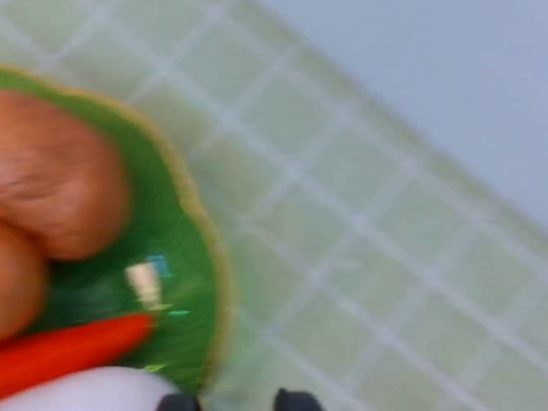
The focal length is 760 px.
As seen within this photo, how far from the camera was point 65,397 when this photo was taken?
29.0 centimetres

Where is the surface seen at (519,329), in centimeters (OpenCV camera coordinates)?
(12.4, 6.3, 40.0)

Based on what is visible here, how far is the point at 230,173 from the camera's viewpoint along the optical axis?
1.248 ft

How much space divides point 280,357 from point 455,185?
13.5 centimetres

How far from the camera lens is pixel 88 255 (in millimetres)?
337

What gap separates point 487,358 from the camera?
1.280ft

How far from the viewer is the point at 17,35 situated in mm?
368

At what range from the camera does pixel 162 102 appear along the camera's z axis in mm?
376

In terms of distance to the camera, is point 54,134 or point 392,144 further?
point 392,144

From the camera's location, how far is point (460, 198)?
414 mm

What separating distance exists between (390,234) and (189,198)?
0.354ft

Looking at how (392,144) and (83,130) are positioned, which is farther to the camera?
(392,144)

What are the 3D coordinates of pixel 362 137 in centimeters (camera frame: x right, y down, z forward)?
(4.6, -3.6, 40.9)

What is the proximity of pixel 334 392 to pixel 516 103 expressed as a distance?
0.520ft

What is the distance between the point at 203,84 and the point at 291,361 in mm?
144

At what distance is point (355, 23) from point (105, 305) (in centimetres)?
18.4

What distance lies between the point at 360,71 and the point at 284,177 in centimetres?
6.9

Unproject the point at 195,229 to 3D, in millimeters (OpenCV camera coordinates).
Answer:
(-36, 11, 351)

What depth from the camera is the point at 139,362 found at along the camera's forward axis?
1.093ft

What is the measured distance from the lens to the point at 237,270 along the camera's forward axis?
37.0 centimetres

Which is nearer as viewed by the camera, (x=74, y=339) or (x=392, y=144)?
(x=74, y=339)
